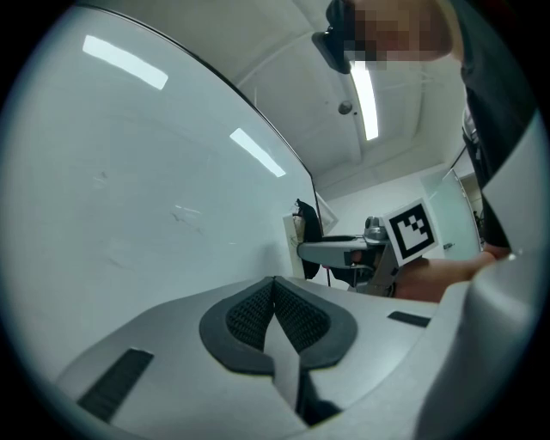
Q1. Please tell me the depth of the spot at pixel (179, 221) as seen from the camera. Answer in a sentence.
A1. From the viewpoint of this photo, the spot at pixel (179, 221) is 4 in away.

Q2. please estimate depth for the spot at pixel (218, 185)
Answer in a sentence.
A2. The spot at pixel (218, 185) has a depth from the camera of 6 in.

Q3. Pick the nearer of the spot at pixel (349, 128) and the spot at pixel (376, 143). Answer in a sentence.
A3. Comparing how far the spot at pixel (349, 128) and the spot at pixel (376, 143) are from the camera, the nearer is the spot at pixel (349, 128).

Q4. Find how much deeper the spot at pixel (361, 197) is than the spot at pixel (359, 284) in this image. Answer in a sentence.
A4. In this image, the spot at pixel (361, 197) is behind the spot at pixel (359, 284) by roughly 90 in.

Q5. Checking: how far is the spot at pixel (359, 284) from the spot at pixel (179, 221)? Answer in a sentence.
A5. The distance of the spot at pixel (359, 284) from the spot at pixel (179, 221) is about 10 in.

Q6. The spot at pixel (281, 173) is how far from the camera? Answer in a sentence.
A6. Along the camera's viewing axis, the spot at pixel (281, 173) is 13 in out.

